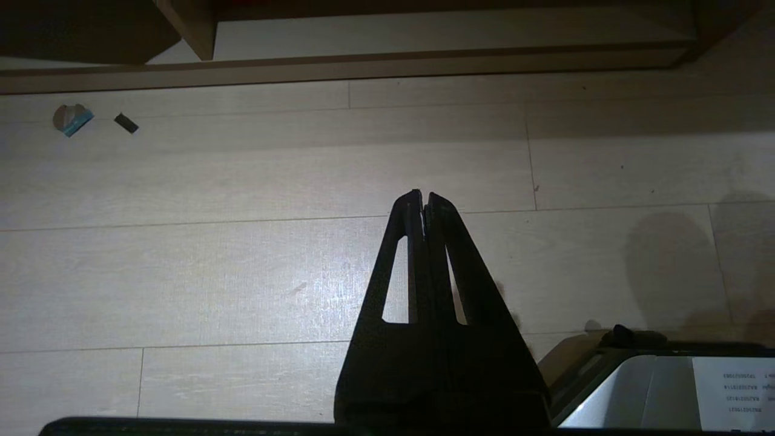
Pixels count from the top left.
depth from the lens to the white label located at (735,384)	36.2 cm
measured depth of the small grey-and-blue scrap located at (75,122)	69.2 cm
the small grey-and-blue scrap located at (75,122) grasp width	6.2 cm
